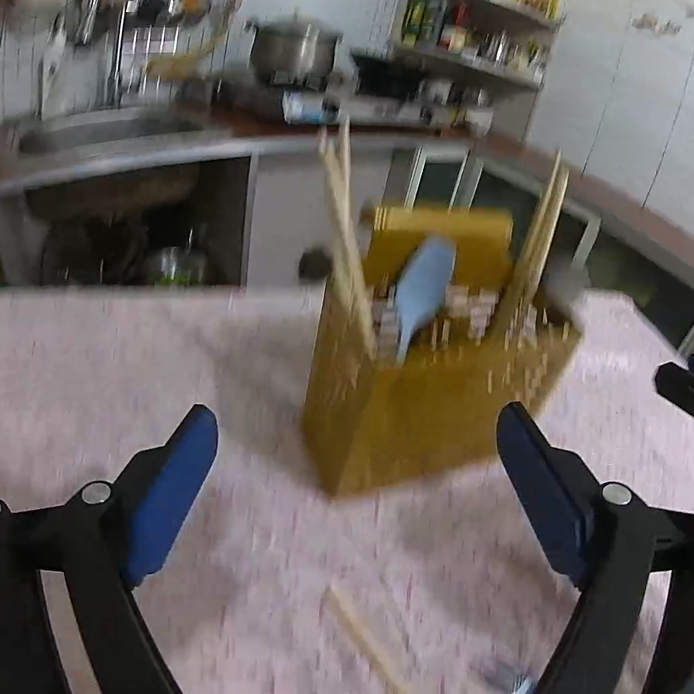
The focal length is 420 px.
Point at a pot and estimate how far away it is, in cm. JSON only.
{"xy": [296, 50], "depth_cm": 97.5}
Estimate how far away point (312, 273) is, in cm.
133.0
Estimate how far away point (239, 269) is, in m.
1.054
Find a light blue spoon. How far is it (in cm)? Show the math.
Position in the image: (428, 271)
Edge pixels: (399, 336), (446, 239)
Size in pixels = √((446 − 399)² + (336 − 239)²) = 108 px
Physical size ≈ 6.5 cm
Depth = focal length × physical size ÷ size in pixels = 420 × 6.5 ÷ 108 = 25.3 cm
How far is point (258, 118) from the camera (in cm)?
101.9
